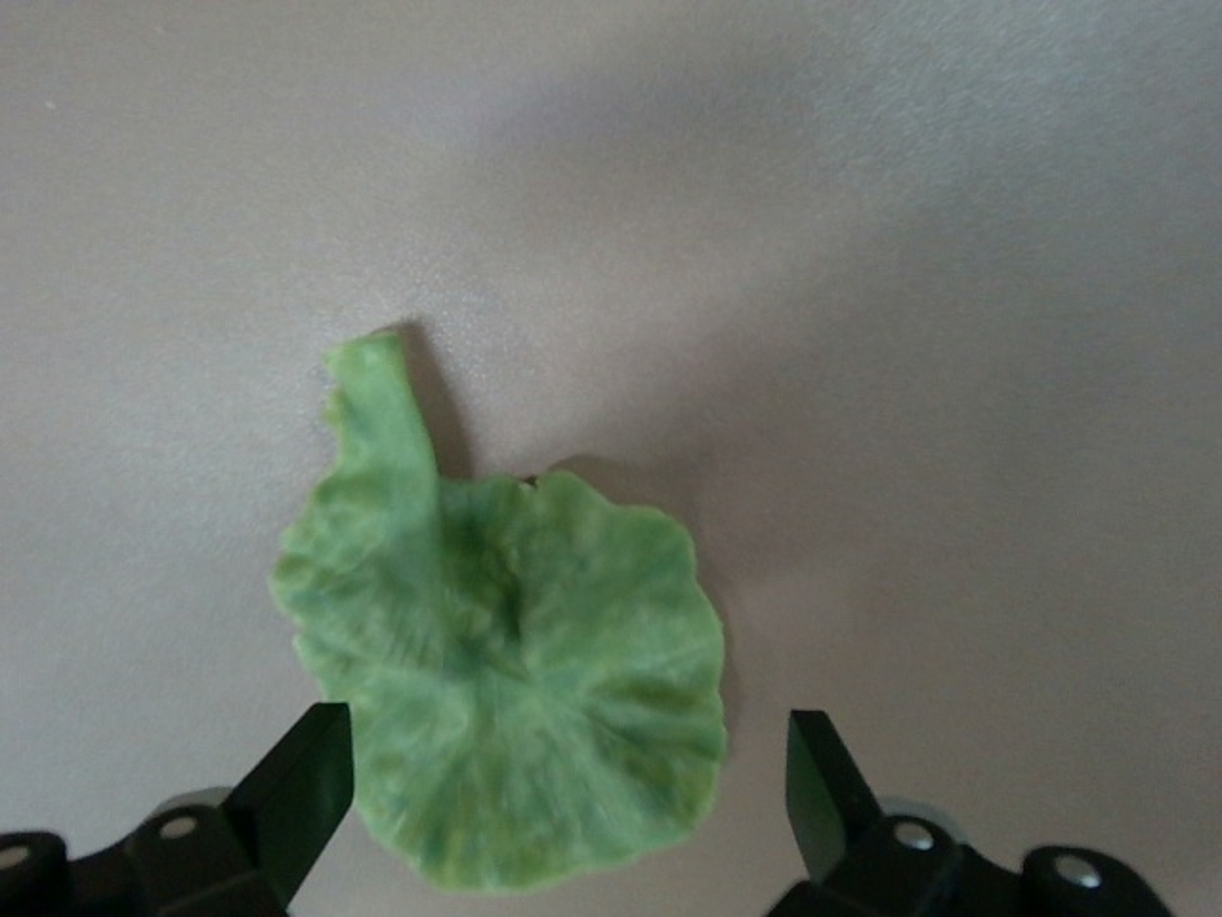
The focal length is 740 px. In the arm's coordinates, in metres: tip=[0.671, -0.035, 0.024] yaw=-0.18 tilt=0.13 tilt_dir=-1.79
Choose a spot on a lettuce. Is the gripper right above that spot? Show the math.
Lettuce: at (506, 679)
Spot straight below the gripper: (576, 693)
Offset right in the image ≈ -0.018 m
Offset up in the image ≈ 0.004 m
Image right, in the arm's axes = (cos(yaw), sin(yaw)) = (cos(-0.18), sin(-0.18)) = (0.984, -0.179)
Image up, in the arm's axes = (-sin(yaw), cos(yaw)) = (0.179, 0.984)
Move = offset right × image right + offset up × image up = -0.018 × (0.984, -0.179) + 0.004 × (0.179, 0.984) = (-0.017, 0.007) m
Goal = tip + move = (0.671, -0.035) + (-0.017, 0.007) = (0.654, -0.028) m
Distance to move = √((-0.017)² + 0.007²) = 0.018 m
Lined up (within 0.02 m)? 0.018 < 0.02, so yes
